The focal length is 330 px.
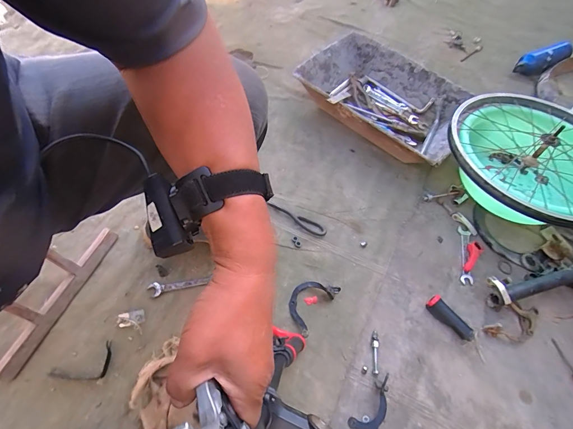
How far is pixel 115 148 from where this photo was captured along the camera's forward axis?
0.345 meters

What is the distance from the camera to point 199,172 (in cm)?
25.5

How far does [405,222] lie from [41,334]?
2.686ft

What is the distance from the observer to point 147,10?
21.2cm

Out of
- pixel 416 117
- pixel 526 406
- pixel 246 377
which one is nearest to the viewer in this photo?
pixel 246 377

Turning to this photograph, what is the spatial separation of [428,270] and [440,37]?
857 mm

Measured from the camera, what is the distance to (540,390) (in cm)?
62.5

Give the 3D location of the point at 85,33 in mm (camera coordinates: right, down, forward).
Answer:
(-141, -128, 229)

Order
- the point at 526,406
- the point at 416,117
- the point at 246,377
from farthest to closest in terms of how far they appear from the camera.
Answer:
1. the point at 416,117
2. the point at 526,406
3. the point at 246,377

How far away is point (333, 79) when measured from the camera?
103.3 centimetres

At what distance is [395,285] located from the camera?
0.730 meters

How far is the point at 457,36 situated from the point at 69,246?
1320 millimetres

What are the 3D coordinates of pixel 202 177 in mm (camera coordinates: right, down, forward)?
(-66, -29, 254)

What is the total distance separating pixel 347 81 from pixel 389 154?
29.3 cm

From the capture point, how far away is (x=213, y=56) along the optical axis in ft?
0.838

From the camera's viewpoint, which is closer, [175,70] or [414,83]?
[175,70]

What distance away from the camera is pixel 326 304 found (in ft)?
2.302

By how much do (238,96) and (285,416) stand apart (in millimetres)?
343

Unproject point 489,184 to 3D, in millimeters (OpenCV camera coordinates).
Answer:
(416, -62, 669)

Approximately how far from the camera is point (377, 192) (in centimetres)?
85.3

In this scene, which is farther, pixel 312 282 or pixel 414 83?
pixel 414 83

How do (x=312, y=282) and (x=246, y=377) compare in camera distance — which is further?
(x=312, y=282)

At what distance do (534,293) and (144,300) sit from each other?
81.9cm
